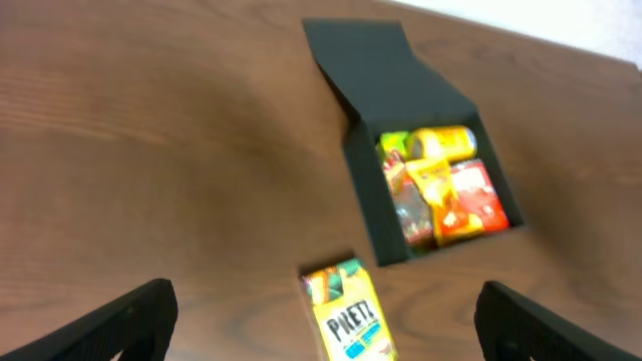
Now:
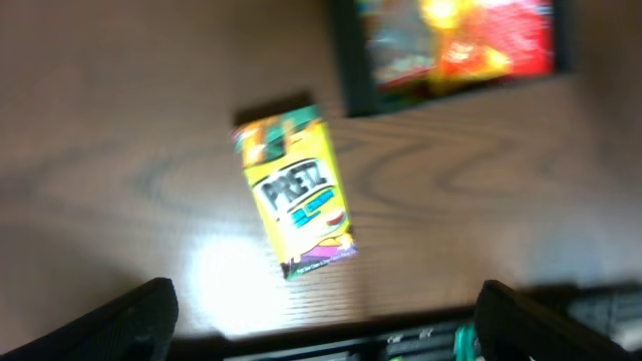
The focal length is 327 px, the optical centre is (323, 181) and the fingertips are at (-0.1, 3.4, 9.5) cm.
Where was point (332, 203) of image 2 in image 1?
[380, 334]
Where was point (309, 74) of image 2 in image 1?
[348, 236]
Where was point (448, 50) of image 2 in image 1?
[443, 217]
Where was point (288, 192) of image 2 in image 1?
[347, 325]
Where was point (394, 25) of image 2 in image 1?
[405, 202]
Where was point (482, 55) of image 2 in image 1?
[464, 219]
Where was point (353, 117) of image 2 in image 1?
[386, 265]
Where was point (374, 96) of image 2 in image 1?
[406, 246]
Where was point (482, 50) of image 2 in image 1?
[463, 216]
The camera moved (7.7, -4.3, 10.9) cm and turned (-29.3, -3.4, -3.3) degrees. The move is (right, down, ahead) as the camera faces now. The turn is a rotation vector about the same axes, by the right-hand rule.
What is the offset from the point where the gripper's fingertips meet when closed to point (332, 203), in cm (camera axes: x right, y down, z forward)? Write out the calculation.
In image 1: (380, 334)
Lens distortion: small
Without the rotation = (380, 334) rotated by (29.3, 3.4, 3.3) degrees = (391, 161)
Parallax in x = 391 - 332 = 59 px
Pixels from centre = 391 - 323 = 68 px
Depth = (focal length · move right - pixels from centre · move ahead) / parallax = (327 · 7.7 - 68 · 10.9) / 59 = (2517.9 - 741.2) / 59 = 1776.7 / 59 = 30.1 cm
Right of the camera = (x - centre x) · depth / focal length = (332 - 323) · 30.1 / 327 = 0.8 cm
Down from the camera = (y - centre y) · depth / focal length = (203 - 181) · 30.1 / 327 = 2.0 cm
From the fingertips = (right, down, depth) - fingertips = (0.8, 2.0, 30.1) - (-0.1, 3.4, 9.5) = (0.9, -1.4, 20.6) cm
Between the fingers? no
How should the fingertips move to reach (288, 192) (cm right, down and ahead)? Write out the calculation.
In image 1: (347, 325)
Lens distortion: small
Without the rotation = (347, 325) rotated by (29.3, 3.4, 3.3) degrees = (361, 151)
Parallax in x = 361 - 288 = 73 px
Pixels from centre = 361 - 323 = 38 px
Depth = (focal length · move right - pixels from centre · move ahead) / parallax = (327 · 7.7 - 38 · 10.9) / 73 = (2517.9 - 414.2) / 73 = 2103.7 / 73 = 28.8 cm
Right of the camera = (x - centre x) · depth / focal length = (288 - 323) · 28.8 / 327 = -3.1 cm
Down from the camera = (y - centre y) · depth / focal length = (192 - 181) · 28.8 / 327 = 1.0 cm
From the fingertips = (right, down, depth) - fingertips = (-3.1, 1.0, 28.8) - (-0.1, 3.4, 9.5) = (-3.0, -2.4, 19.3) cm
Between the fingers? no
